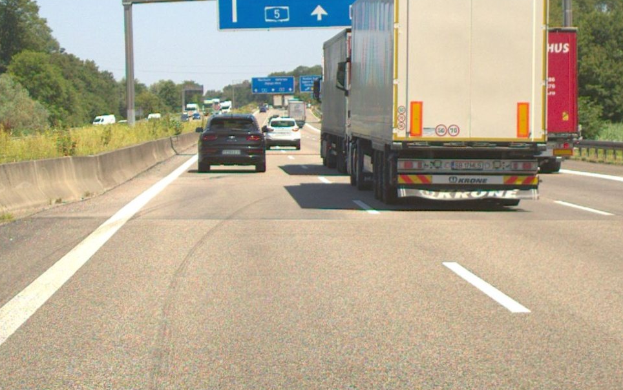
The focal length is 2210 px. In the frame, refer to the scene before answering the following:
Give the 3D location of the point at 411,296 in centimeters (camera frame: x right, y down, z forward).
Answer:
(87, 87, 1930)

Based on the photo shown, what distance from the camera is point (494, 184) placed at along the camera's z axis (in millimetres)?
35542

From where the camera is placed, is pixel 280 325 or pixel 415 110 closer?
pixel 280 325

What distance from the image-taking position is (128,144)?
184 feet

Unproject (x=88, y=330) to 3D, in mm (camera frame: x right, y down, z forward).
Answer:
(-1622, 981, 16125)

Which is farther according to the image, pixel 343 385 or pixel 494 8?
pixel 494 8

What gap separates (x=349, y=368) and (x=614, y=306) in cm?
508

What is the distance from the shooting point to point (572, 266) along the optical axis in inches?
914

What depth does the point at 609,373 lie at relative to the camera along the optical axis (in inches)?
535

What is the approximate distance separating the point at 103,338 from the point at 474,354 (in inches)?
106

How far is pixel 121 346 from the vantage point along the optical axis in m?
15.0

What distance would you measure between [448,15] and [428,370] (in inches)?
864

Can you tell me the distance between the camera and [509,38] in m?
35.2

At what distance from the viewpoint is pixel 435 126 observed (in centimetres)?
3504

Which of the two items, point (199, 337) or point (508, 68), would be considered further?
point (508, 68)

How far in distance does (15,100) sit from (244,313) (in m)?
22.9

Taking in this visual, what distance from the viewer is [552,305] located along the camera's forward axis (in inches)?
726

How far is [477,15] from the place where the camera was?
35.2m

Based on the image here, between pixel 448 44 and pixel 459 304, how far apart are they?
17116 mm

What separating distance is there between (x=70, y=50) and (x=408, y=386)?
27575 mm

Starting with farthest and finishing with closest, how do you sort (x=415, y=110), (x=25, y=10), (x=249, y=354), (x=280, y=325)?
(x=25, y=10), (x=415, y=110), (x=280, y=325), (x=249, y=354)

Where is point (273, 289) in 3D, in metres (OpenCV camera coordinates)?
(-0.34, 0.85, 20.03)

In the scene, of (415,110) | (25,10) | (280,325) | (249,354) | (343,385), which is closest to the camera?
(343,385)
